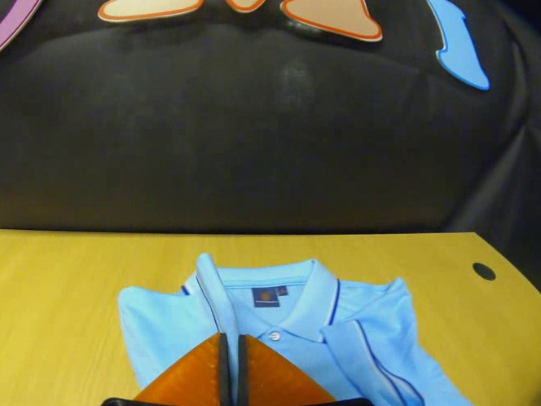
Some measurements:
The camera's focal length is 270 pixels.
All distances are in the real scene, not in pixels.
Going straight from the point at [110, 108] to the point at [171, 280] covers 233 millimeters.
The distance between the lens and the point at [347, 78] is 279 millimeters.
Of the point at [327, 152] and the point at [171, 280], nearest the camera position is the point at [171, 280].
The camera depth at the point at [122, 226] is 320 millimeters.
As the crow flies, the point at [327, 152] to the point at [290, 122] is 65 millimeters.
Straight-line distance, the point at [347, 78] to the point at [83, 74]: 310 millimeters.
